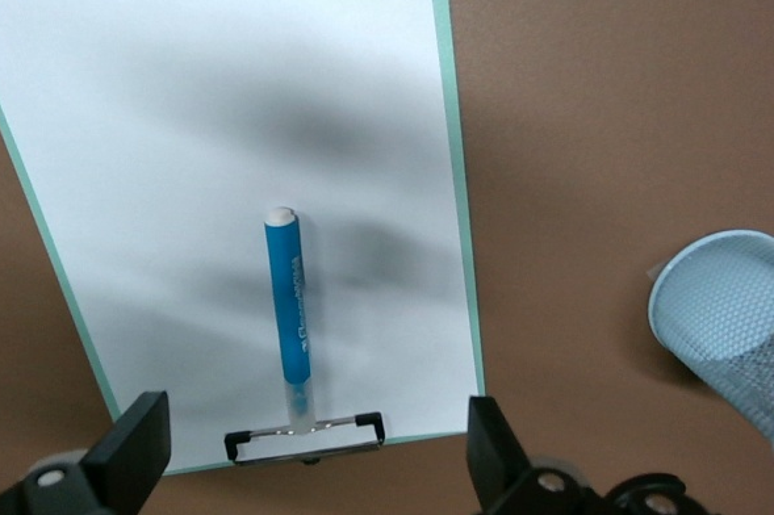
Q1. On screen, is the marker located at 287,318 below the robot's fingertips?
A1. no

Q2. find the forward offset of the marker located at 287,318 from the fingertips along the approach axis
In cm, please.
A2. about 10.5 cm

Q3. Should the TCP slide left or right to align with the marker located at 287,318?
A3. left

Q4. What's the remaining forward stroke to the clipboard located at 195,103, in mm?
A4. about 94 mm

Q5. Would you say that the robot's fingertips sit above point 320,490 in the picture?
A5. yes

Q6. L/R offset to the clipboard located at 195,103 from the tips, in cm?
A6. 6.6 cm to the left

